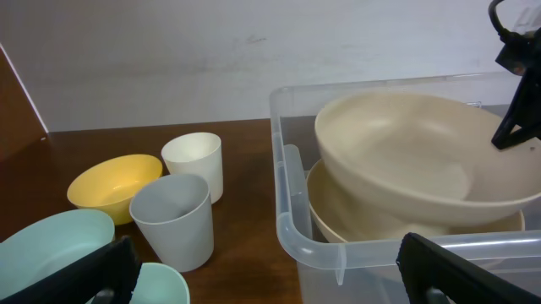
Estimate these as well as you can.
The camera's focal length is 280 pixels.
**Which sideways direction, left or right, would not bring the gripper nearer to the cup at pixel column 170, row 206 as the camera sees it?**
right

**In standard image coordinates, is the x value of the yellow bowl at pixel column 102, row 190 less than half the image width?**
yes

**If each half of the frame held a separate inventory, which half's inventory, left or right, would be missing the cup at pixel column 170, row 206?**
right

